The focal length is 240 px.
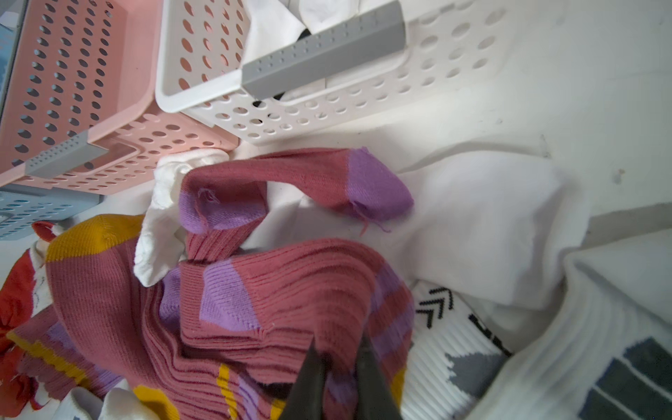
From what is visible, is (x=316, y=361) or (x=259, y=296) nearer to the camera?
(x=316, y=361)

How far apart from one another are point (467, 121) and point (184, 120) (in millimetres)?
197

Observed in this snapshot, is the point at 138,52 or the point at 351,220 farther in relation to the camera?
the point at 138,52

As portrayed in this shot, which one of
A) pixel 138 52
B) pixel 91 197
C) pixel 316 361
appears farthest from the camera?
pixel 138 52

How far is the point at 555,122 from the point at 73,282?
357 mm

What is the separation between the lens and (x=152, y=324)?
0.19m

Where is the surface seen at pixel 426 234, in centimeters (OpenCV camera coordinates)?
(5.5, 1.5, 14.4)

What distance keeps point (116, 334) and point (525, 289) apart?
28.0 cm

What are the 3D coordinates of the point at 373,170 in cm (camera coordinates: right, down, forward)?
(2.0, -1.9, 13.0)

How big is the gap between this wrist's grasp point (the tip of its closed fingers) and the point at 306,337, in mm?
16

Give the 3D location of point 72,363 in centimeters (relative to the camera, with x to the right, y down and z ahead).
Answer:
(-24.9, 13.7, 22.1)

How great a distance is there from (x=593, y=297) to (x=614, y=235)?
0.144 feet

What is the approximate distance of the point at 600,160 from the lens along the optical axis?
130 millimetres

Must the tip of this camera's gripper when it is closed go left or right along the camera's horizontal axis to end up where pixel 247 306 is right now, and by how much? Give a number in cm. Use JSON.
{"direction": "left", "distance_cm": 5.2}

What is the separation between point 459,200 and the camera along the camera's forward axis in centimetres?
14.0

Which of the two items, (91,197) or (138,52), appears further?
(138,52)

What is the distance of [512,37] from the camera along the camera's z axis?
12.3cm

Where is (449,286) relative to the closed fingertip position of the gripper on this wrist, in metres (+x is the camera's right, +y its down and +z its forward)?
(0.063, -0.009, 0.038)

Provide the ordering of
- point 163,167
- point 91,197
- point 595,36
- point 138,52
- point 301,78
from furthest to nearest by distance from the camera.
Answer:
point 138,52 > point 91,197 > point 163,167 > point 595,36 > point 301,78

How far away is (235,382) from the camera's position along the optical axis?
15.1cm

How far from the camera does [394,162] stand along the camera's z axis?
0.17m

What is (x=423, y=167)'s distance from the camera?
0.533ft

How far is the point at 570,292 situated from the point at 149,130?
26.2 cm

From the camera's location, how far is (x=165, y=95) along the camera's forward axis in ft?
0.46

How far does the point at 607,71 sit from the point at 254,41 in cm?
23.6

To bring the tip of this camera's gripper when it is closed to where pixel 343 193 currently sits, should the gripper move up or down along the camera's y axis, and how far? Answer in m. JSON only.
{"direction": "up", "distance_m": 0.058}

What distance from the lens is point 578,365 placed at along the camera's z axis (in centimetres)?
9.8
